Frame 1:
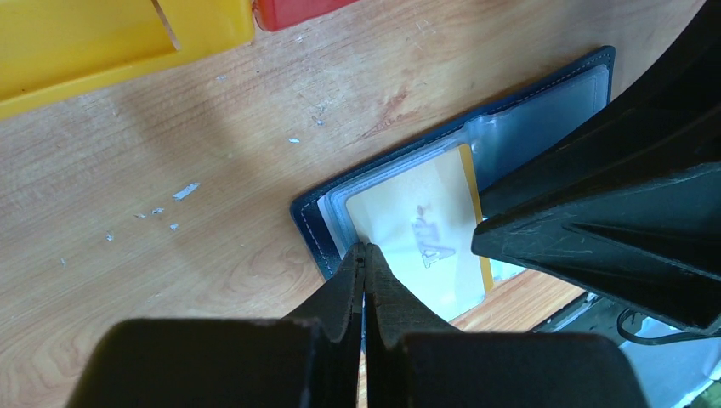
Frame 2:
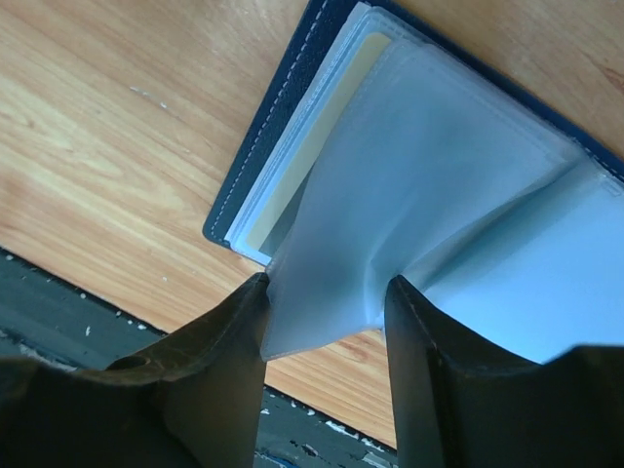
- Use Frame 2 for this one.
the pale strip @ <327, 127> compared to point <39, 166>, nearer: pale strip @ <327, 127>
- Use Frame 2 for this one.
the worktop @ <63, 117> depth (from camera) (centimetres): 14.9
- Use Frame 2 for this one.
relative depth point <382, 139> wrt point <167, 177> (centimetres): -3.8
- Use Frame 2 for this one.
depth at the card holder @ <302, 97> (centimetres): 12.5
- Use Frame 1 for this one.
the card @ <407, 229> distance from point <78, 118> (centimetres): 11.3
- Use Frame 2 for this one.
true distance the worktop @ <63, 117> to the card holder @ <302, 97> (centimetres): 8.8
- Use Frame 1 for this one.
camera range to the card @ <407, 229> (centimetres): 15.2
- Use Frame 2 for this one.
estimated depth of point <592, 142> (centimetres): 11.4
